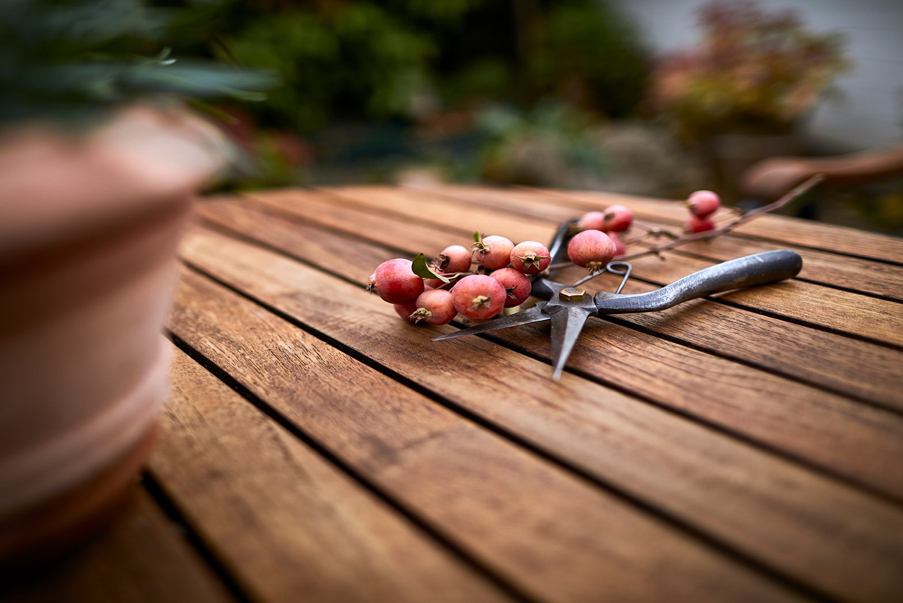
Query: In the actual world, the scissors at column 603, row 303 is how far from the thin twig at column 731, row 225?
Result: 15cm
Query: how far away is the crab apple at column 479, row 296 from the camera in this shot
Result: 34cm
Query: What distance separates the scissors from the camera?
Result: 36cm
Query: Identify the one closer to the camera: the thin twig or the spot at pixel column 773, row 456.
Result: the spot at pixel column 773, row 456
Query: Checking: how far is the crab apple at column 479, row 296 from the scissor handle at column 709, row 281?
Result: 11cm
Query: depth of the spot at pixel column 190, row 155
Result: 22cm
